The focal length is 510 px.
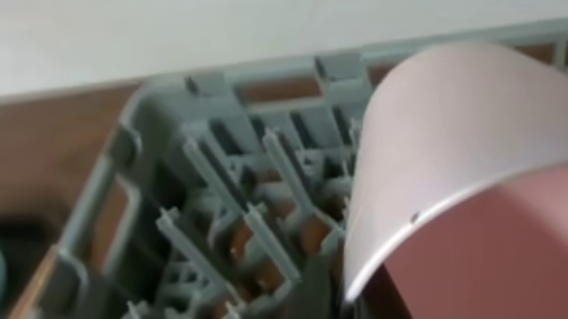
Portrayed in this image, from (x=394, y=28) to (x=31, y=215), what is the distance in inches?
14.11

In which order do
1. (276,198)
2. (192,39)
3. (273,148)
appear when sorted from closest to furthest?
(273,148)
(276,198)
(192,39)

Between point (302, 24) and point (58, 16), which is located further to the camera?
point (58, 16)

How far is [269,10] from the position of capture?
44.4cm

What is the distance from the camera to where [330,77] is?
0.326m

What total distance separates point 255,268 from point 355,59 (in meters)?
0.156

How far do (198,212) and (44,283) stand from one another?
13.1 cm

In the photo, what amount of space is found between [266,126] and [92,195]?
0.125 metres

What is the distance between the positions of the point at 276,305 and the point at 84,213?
4.93 inches

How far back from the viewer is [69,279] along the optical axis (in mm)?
293

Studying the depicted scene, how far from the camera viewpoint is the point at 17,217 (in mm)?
472

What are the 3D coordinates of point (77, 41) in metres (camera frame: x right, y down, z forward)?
(-0.205, -0.119, 0.516)

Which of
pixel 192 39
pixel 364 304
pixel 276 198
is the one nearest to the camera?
pixel 364 304

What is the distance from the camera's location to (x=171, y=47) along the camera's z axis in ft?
1.647

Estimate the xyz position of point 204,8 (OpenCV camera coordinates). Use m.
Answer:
(-0.071, -0.137, 0.456)

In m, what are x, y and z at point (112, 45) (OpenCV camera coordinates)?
(-0.170, -0.115, 0.514)

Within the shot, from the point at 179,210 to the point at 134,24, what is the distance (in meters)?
0.203

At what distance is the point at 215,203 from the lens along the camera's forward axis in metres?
0.389

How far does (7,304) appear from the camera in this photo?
1.353 ft

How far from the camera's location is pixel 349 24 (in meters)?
0.441

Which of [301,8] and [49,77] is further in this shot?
[49,77]

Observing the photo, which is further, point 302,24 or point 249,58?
point 249,58

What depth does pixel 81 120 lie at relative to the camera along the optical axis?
1.756 ft
